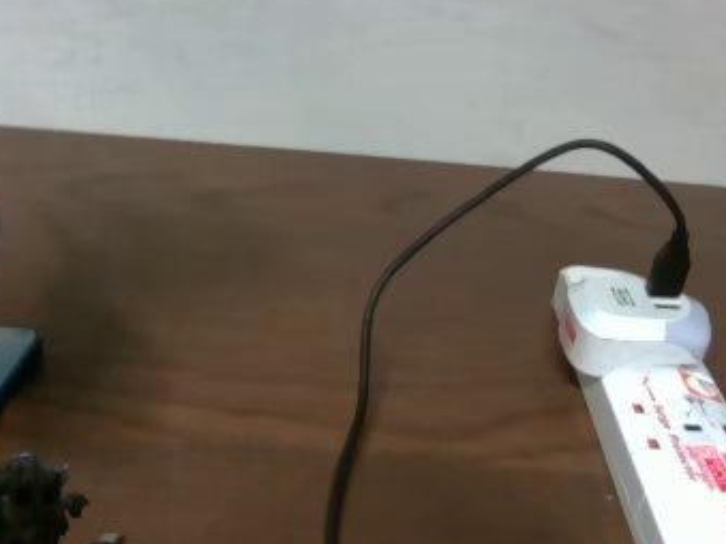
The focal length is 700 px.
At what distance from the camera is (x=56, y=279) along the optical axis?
42.3cm

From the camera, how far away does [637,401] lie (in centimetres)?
32.0

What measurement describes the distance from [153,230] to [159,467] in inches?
8.41

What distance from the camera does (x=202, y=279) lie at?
17.03 inches

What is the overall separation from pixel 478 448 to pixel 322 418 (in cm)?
7.6

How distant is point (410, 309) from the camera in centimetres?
41.7

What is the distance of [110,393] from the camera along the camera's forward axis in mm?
344

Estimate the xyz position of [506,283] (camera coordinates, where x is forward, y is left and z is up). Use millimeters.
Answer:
(445, -93, -8)

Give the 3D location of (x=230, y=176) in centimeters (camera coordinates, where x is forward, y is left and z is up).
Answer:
(55.7, 10.5, 7.6)

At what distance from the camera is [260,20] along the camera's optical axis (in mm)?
550

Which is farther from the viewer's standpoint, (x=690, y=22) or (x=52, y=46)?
(x=52, y=46)

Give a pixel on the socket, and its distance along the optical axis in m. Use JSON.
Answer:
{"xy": [677, 444], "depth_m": 0.298}

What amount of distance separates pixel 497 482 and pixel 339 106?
36.8 cm

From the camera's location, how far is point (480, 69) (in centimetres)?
55.8

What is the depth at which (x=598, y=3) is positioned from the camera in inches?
20.70

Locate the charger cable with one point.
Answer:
(367, 375)

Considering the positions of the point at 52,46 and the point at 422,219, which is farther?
the point at 52,46

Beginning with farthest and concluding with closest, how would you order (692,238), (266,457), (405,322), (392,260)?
(692,238), (392,260), (405,322), (266,457)

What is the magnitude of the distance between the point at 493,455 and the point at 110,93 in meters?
0.449
